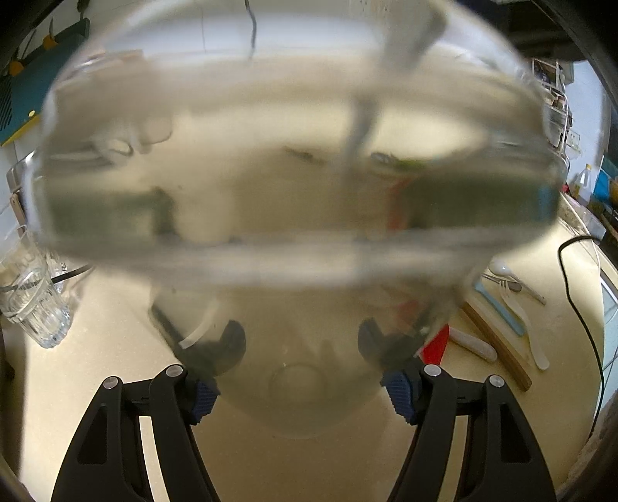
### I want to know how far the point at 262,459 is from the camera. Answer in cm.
9.7 cm

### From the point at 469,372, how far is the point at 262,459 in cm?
15.1 cm

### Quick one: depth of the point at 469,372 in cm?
13.0 cm

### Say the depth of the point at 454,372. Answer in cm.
13.3 cm

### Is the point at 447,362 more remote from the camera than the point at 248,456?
Yes

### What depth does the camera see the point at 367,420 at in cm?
11.5 cm

